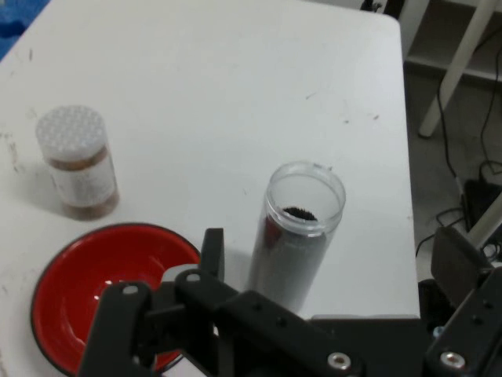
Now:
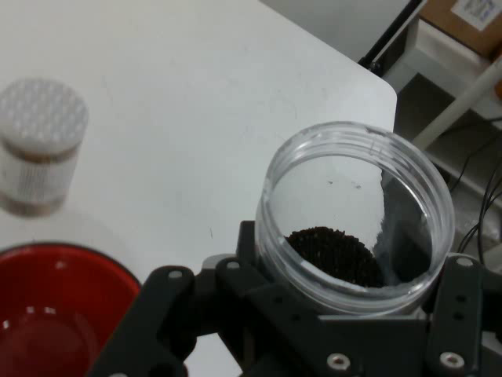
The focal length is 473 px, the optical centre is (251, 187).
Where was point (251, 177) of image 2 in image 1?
[270, 137]
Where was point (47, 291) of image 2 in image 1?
[119, 266]
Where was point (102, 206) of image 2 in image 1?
[148, 196]
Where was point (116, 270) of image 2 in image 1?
[163, 233]
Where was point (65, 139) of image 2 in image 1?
[91, 143]
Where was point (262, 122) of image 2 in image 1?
[269, 89]
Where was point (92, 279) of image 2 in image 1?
[148, 246]
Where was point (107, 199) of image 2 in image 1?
[151, 190]
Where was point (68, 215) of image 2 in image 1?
[124, 210]
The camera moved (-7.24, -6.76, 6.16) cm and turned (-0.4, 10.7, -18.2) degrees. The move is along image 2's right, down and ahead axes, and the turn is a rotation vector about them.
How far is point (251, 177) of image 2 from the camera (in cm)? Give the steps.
In image 1: (270, 137)
Lens distortion: small
Corrected for the turn = (270, 137) rotated by (0.4, -10.7, 18.2) degrees = (198, 128)
Disparity in x = 198 - 251 = -53 px
Pixels from centre = 198 - 251 = -53 px
Depth = (focal length · move right - pixels from centre · move ahead) / disparity = (473 · (-7.24) - (-53) · 6.16) / (-53) = (-3424.52 - (-326.48)) / (-53) = -3098.04 / (-53) = 58.5 cm
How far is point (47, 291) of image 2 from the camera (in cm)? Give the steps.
In image 1: (119, 266)
Lens distortion: small
Corrected for the turn = (119, 266) rotated by (0.4, -10.7, 18.2) degrees = (-1, 205)
Disparity in y = 205 - 291 = -86 px
Pixels from centre = 205 - 187 = 18 px
Depth = (focal length · move down - pixels from centre · move ahead) / disparity = (473 · (-6.76) - 18 · 6.16) / (-86) = (-3197.48 - 110.88) / (-86) = -3308.36 / (-86) = 38.5 cm
